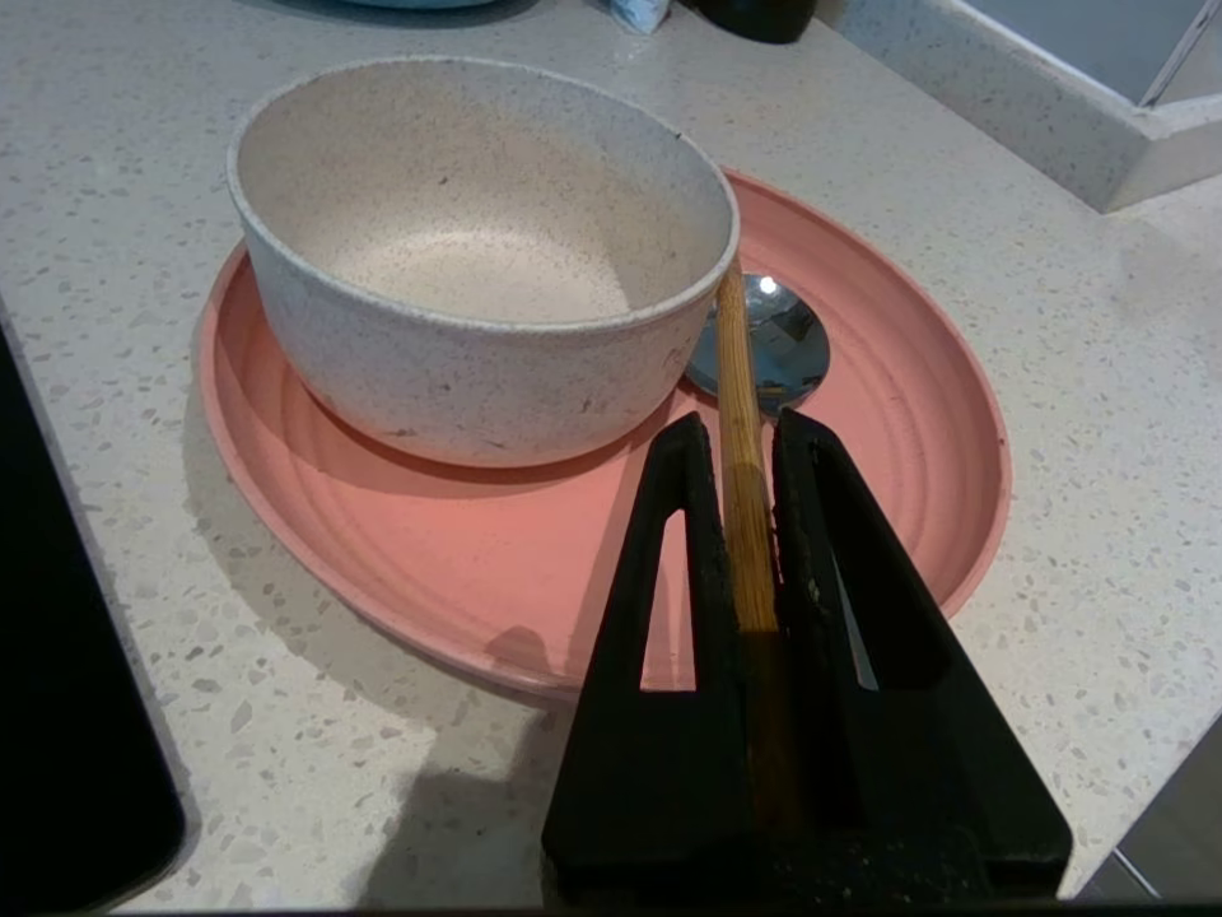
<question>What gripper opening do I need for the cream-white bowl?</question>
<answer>0.108 metres</answer>
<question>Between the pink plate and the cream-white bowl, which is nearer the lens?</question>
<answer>the pink plate</answer>
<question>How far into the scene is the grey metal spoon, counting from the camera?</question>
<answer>0.249 metres</answer>
